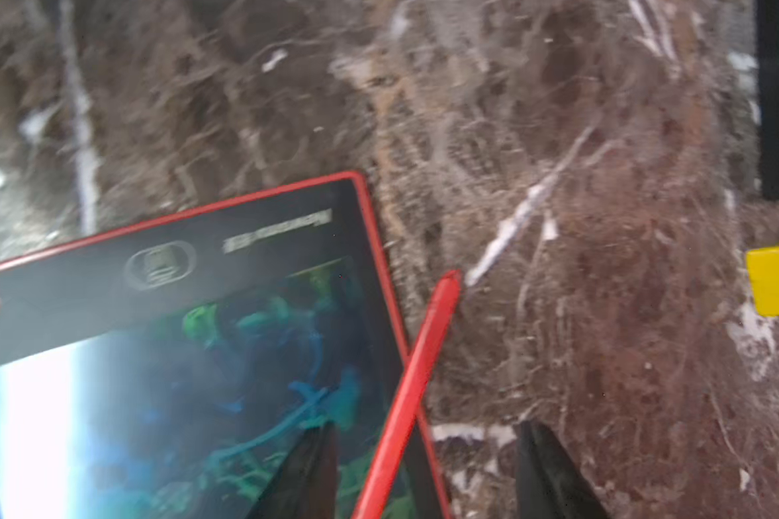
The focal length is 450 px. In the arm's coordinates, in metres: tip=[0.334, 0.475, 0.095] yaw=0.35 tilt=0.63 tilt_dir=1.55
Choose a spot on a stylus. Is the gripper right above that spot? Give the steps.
Stylus: at (401, 419)
Where the gripper would land: (372, 365)
Gap right in the image ≈ 0.011 m
Gap up in the image ≈ -0.019 m
Image right, in the arm's axes = (cos(yaw), sin(yaw)) = (cos(0.35), sin(0.35)) = (0.939, 0.343)
Image up, in the arm's axes = (-sin(yaw), cos(yaw)) = (-0.343, 0.939)
Move = gap right · image right + gap up · image up = 0.011 · (0.939, 0.343) + (-0.019) · (-0.343, 0.939) = (0.017, -0.014) m
Goal = tip + move = (0.334, 0.475) + (0.017, -0.014) = (0.351, 0.461) m
Length of the move = √(0.017² + (-0.014)²) = 0.022 m
Lined up (within 0.02 m)? 0.022 ≥ 0.02, so no
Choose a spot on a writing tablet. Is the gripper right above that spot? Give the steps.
Writing tablet: at (128, 366)
Where the gripper would land: (372, 365)
Gap right in the image ≈ -0.081 m
Gap up in the image ≈ 0.003 m
Image right, in the arm's axes = (cos(yaw), sin(yaw)) = (cos(0.35), sin(0.35)) = (0.939, 0.343)
Image up, in the arm's axes = (-sin(yaw), cos(yaw)) = (-0.343, 0.939)
Move = gap right · image right + gap up · image up = -0.081 · (0.939, 0.343) + 0.003 · (-0.343, 0.939) = (-0.077, -0.025) m
Goal = tip + move = (0.334, 0.475) + (-0.077, -0.025) = (0.257, 0.450) m
Length of the move = √((-0.077)² + (-0.025)²) = 0.081 m
Lined up (within 0.02 m)? 0.081 ≥ 0.02, so no
